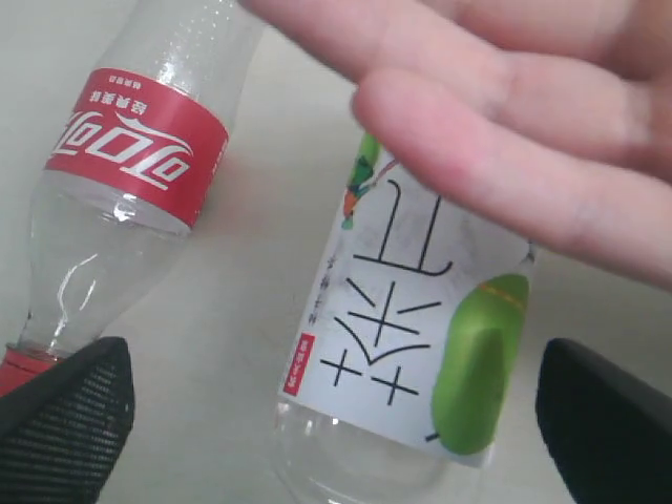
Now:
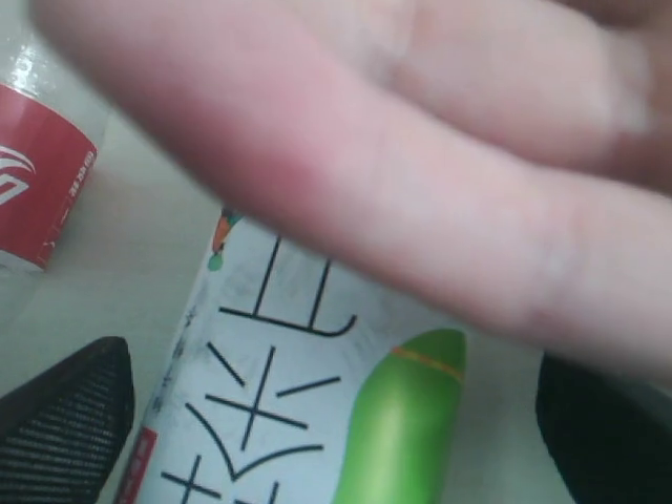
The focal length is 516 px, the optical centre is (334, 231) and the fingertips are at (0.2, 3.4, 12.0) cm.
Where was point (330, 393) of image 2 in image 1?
[434, 312]
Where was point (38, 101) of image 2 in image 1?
[191, 98]
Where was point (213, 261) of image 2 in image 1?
[346, 223]
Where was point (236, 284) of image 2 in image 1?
[365, 238]
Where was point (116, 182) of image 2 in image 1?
[242, 164]
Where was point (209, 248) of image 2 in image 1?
[340, 214]
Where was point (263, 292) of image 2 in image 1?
[384, 244]
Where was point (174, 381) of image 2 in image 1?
[324, 303]
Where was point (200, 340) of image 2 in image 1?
[341, 277]
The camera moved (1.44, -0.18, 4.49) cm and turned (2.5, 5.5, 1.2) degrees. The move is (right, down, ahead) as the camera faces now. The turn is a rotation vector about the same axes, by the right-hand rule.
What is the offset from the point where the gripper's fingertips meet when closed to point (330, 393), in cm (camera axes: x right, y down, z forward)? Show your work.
In image 1: (434, 312)
Lens distortion: small
Corrected for the turn = (434, 312) rotated by (-2.5, -5.5, -1.2) degrees = (386, 332)
Parallax in y = 332 − 393 = -61 px
Pixels from centre = 332 − 231 = 101 px
Depth = (focal length × move down − pixels from centre × move ahead) ÷ parallax = (516 × (-0.18) − 101 × 4.49) ÷ (-61) = (-92.88 − 453.49) ÷ (-61) = -546.37 ÷ (-61) = 9.0 cm
Right of the camera = (x − centre x) × depth ÷ focal length = (330 − 334) × 9.0 ÷ 516 = -0.1 cm
Down from the camera = (y − centre y) × depth ÷ focal length = (393 − 231) × 9.0 ÷ 516 = 2.8 cm
From the fingertips = (right, down, depth) − fingertips = (-0.1, 2.8, 9.0) − (0.2, 3.4, 12.0) = (-0.3, -0.6, -3.0) cm
Between the fingers? maybe
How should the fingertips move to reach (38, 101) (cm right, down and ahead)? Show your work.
In image 1: (191, 98)
Lens distortion: small
Corrected for the turn = (191, 98) rotated by (-2.5, -5.5, -1.2) degrees = (135, 122)
Parallax in x = 135 − 38 = 97 px
Pixels from centre = 135 − 334 = -199 px
Depth = (focal length × move right − pixels from centre × move ahead) ÷ parallax = (516 × 1.44 − (-199) × 4.49) ÷ 97 = (743.04 − (-893.51)) ÷ 97 = 1636.55 ÷ 97 = 16.9 cm
Right of the camera = (x − centre x) × depth ÷ focal length = (38 − 334) × 16.9 ÷ 516 = -9.7 cm
Down from the camera = (y − centre y) × depth ÷ focal length = (101 − 231) × 16.9 ÷ 516 = -4.3 cm
From the fingertips = (right, down, depth) − fingertips = (-9.7, -4.3, 16.9) − (0.2, 3.4, 12.0) = (-9.9, -7.7, 4.9) cm
Between the fingers? no
